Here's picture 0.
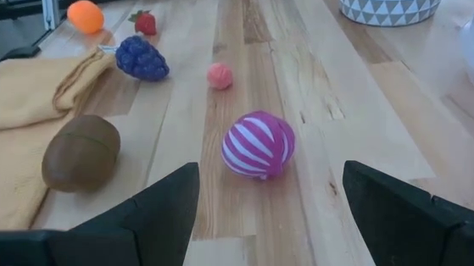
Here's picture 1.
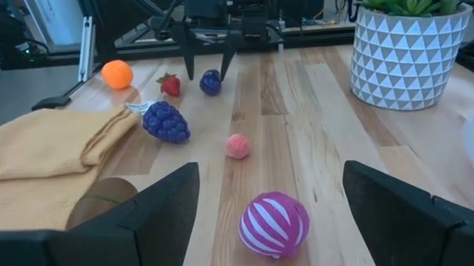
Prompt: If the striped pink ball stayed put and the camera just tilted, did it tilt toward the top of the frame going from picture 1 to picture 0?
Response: No.

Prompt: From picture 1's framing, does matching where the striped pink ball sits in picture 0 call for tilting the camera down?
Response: Yes.

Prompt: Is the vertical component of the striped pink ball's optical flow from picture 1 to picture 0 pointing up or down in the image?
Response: Up.

